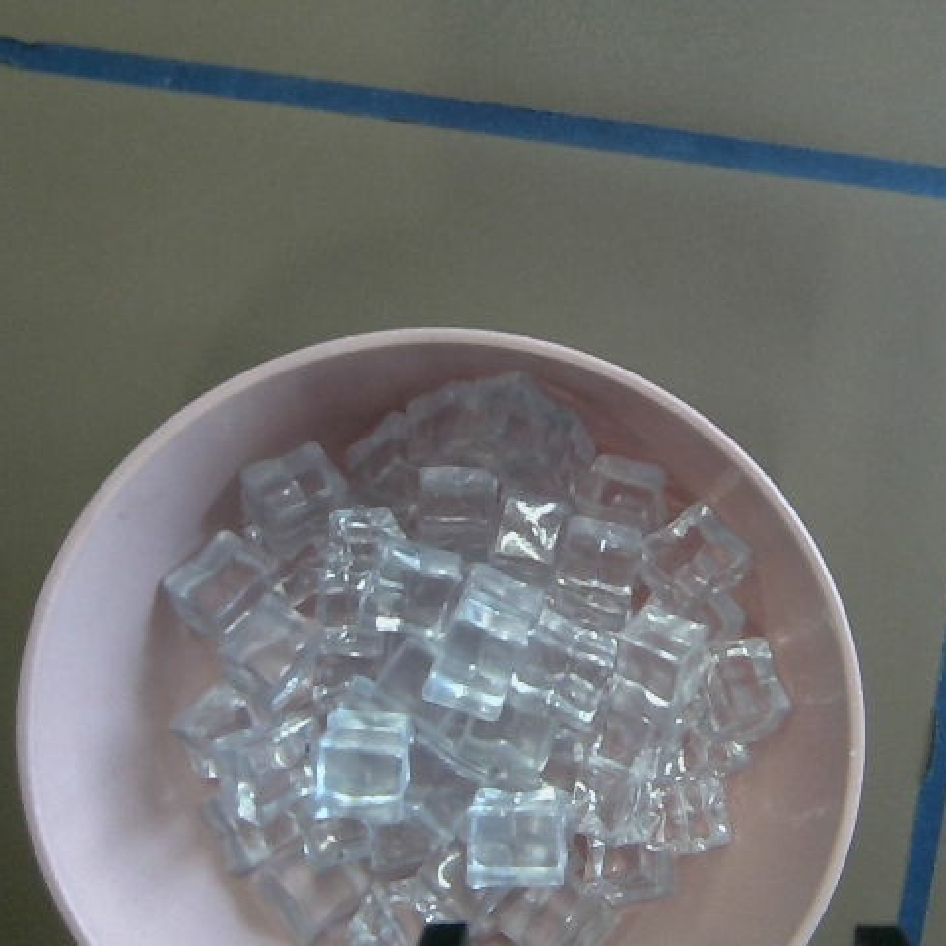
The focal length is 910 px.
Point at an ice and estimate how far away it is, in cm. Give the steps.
Location: (515, 848)
Opposite edges: (470, 838), (564, 838)
Size in pixels = 564 - 470 = 94 px
Actual size ≈ 2.4 cm
Depth = focal length * actual size / size in pixels = 910 * 2.4 / 94 = 23.2 cm
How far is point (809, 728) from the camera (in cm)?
24.3
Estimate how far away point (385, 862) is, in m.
0.266
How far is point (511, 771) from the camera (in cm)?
25.4
